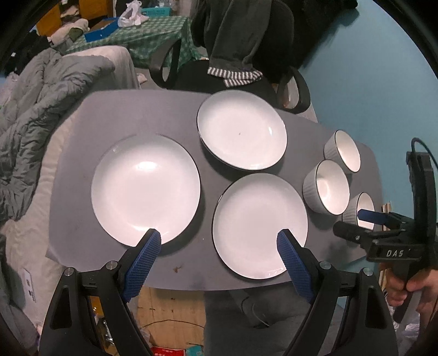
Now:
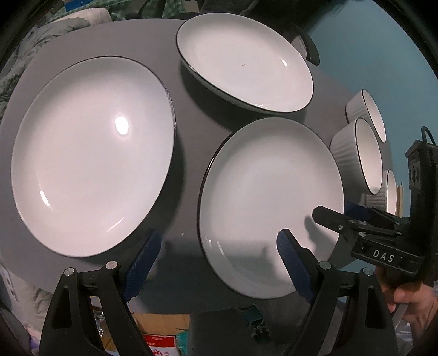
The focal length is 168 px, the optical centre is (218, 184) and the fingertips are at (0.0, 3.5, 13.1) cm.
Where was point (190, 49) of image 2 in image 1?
[205, 126]
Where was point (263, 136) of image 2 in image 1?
[250, 185]
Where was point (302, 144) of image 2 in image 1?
[275, 187]
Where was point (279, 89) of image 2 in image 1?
[263, 149]
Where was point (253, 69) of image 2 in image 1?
[246, 136]
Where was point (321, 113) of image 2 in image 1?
[298, 159]
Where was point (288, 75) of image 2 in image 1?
[270, 137]
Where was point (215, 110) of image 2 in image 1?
[221, 169]
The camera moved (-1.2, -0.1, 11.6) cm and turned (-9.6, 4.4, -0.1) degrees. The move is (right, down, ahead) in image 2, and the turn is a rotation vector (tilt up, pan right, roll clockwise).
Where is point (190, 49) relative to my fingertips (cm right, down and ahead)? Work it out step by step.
In image 1: (205, 126)
Lens distortion: too large to triangulate
Estimated depth ≈ 12.1 cm
Right of the camera ≈ -2.6 cm
Down from the camera ≈ -12.9 cm
From the fingertips = (right, down, depth) - fingertips = (-2.6, -12.9, 12.1) - (0.0, 3.5, 13.1) = (-2.6, -16.4, -1.0) cm
Would the fingertips close on that exact spot? no
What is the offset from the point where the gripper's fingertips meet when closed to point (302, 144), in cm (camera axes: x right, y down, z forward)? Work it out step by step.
In image 1: (275, 187)
Lens distortion: too large to triangulate
Estimated depth ≈ 14.4 cm
Right of the camera ≈ 8.1 cm
Down from the camera ≈ -3.9 cm
From the fingertips = (right, down, depth) - fingertips = (8.1, -3.9, 14.4) - (0.0, 3.5, 13.1) = (8.1, -7.4, 1.3) cm
Would the fingertips close on that exact spot? no
